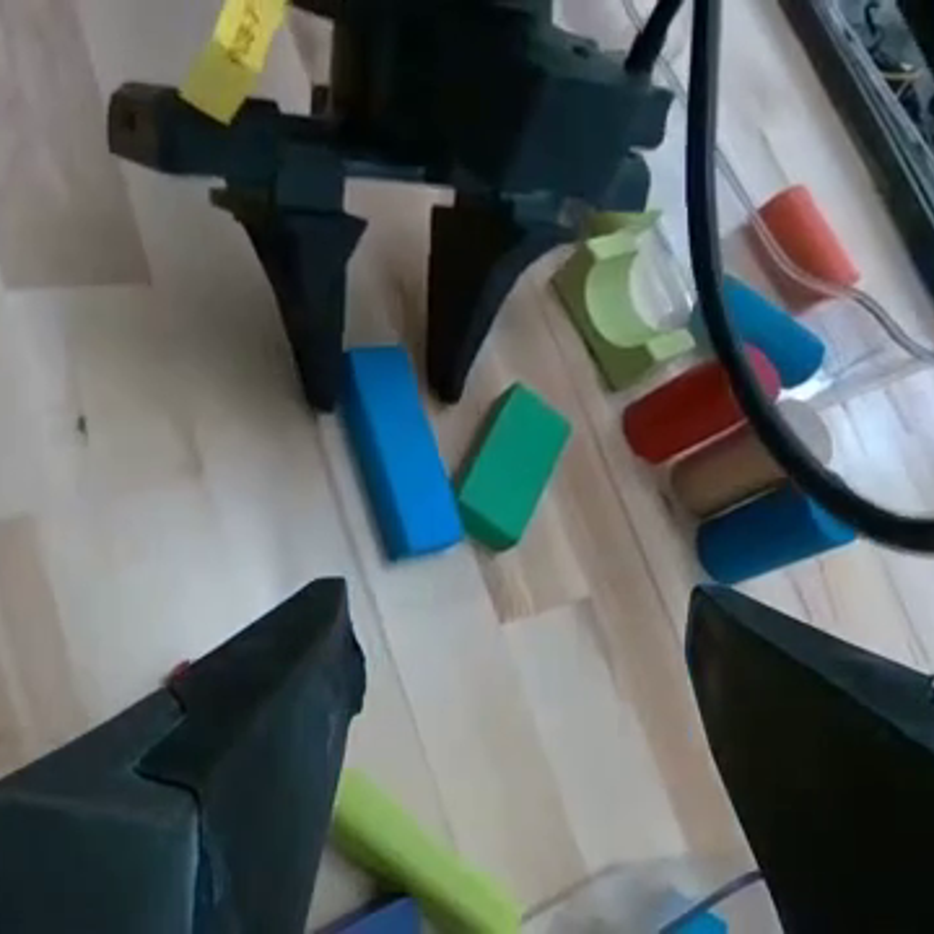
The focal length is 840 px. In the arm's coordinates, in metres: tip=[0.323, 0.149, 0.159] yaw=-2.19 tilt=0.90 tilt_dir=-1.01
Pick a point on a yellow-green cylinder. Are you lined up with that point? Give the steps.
Yellow-green cylinder: at (416, 844)
Going straight down, the gripper lands at: (241, 754)
Offset right in the picture ≈ 0.046 m
Offset up in the picture ≈ -0.024 m
Picture right, in the arm's axes = (cos(yaw), sin(yaw)) = (cos(-2.19), sin(-2.19)) = (-0.580, -0.814)
Picture up, in the arm's axes = (-sin(yaw), cos(yaw)) = (0.814, -0.580)
Move = offset right · picture right + offset up · picture up = 0.046 · (-0.580, -0.814) + (-0.024) · (0.814, -0.580) = (-0.046, -0.024) m
Goal = tip + move = (0.323, 0.149) + (-0.046, -0.024) = (0.277, 0.125) m
Length of the move = √((-0.046)² + (-0.024)²) = 0.052 m
Lined up (within 0.02 m)? 0.052 ≥ 0.02, so no
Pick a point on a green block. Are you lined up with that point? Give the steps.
Green block: at (514, 463)
Going straight down, the gripper lands at: (241, 754)
Offset right in the picture ≈ 0.086 m
Offset up in the picture ≈ 0.108 m
Picture right, in the arm's axes = (cos(yaw), sin(yaw)) = (cos(-2.19), sin(-2.19)) = (-0.580, -0.814)
Picture up, in the arm's axes = (-sin(yaw), cos(yaw)) = (0.814, -0.580)
Move = offset right · picture right + offset up · picture up = 0.086 · (-0.580, -0.814) + 0.108 · (0.814, -0.580) = (0.038, -0.133) m
Goal = tip + move = (0.323, 0.149) + (0.038, -0.133) = (0.361, 0.016) m
Length of the move = √(0.038² + (-0.133)²) = 0.138 m
Lined up (within 0.02 m)? 0.138 ≥ 0.02, so no
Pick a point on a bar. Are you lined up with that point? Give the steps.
Bar: at (400, 463)
Going straight down, the gripper lands at: (241, 754)
Offset right in the picture ≈ 0.040 m
Offset up in the picture ≈ 0.097 m
Picture right, in the arm's axes = (cos(yaw), sin(yaw)) = (cos(-2.19), sin(-2.19)) = (-0.580, -0.814)
Picture up, in the arm's axes = (-sin(yaw), cos(yaw)) = (0.814, -0.580)
Move = offset right · picture right + offset up · picture up = 0.040 · (-0.580, -0.814) + 0.097 · (0.814, -0.580) = (0.056, -0.089) m
Goal = tip + move = (0.323, 0.149) + (0.056, -0.089) = (0.379, 0.060) m
Length of the move = √(0.056² + (-0.089)²) = 0.105 m
Lined up (within 0.02 m)? 0.105 ≥ 0.02, so no
